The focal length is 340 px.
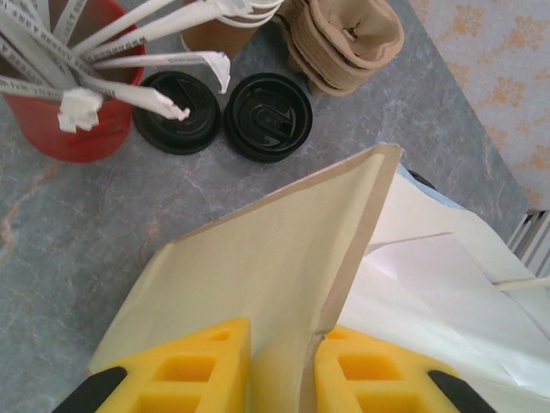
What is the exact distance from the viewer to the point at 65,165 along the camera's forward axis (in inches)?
11.79

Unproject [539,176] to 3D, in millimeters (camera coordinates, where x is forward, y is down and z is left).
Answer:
(628, -57, -503)

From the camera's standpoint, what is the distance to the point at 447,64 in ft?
2.08

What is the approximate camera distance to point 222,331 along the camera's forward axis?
8.1 centimetres

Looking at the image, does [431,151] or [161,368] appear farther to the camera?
[431,151]

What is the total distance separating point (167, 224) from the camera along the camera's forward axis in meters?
0.33

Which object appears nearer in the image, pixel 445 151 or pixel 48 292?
pixel 48 292

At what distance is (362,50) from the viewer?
0.39 metres

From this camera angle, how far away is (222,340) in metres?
0.08

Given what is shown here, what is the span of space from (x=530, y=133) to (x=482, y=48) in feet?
0.57

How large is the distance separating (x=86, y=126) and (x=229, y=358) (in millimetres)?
116

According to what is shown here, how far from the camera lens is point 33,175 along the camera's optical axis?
0.944 ft

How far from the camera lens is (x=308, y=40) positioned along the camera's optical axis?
35.3 cm

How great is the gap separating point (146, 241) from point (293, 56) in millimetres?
257

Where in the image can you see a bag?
[259, 259]

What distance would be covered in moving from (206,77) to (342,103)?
0.619ft

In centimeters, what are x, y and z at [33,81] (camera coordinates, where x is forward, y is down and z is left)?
(22.7, -8.5, 16.1)
